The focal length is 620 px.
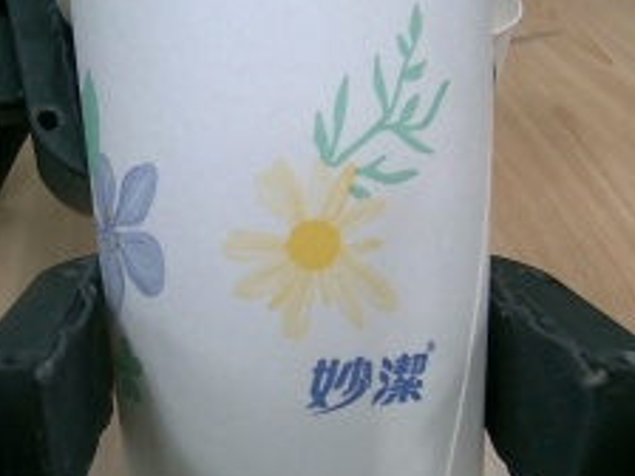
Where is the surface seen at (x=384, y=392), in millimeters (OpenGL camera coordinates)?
(8, -20, -79)

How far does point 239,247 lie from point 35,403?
0.096ft

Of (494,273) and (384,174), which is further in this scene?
(494,273)

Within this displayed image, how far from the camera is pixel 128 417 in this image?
0.087 metres

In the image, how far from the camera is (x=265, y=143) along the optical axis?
0.073m

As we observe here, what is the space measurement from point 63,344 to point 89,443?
1.7 centimetres

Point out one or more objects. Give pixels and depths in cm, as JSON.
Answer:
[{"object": "paper cup", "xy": [284, 230], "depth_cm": 7.4}]

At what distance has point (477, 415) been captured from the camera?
0.088 metres

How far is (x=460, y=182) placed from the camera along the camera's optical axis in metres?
0.080

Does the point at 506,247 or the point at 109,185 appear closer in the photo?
the point at 109,185

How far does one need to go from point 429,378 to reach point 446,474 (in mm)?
15

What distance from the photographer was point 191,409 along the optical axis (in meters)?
0.080

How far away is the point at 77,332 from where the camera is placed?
0.074 m

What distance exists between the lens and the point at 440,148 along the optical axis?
3.06 inches

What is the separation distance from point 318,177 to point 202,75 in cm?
1.8

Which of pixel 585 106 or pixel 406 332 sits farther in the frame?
pixel 585 106

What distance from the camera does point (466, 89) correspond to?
8.0cm

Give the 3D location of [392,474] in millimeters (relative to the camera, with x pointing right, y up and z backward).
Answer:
(10, -31, -81)
